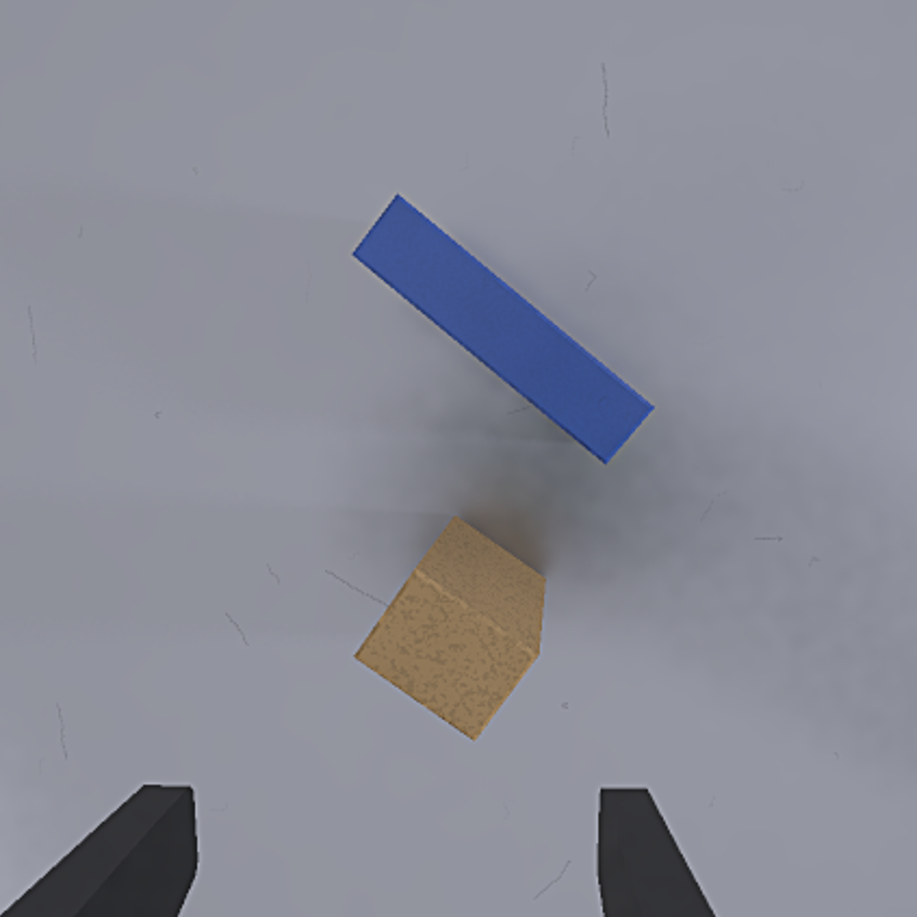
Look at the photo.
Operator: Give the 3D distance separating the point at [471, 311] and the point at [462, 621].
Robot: 0.064 m
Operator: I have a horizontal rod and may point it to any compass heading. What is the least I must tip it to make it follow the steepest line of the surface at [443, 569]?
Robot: 90°
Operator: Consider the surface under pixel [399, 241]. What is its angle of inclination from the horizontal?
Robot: 0°
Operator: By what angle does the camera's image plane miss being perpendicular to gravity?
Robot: 10°
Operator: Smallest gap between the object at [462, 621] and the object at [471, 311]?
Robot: 0.038 m
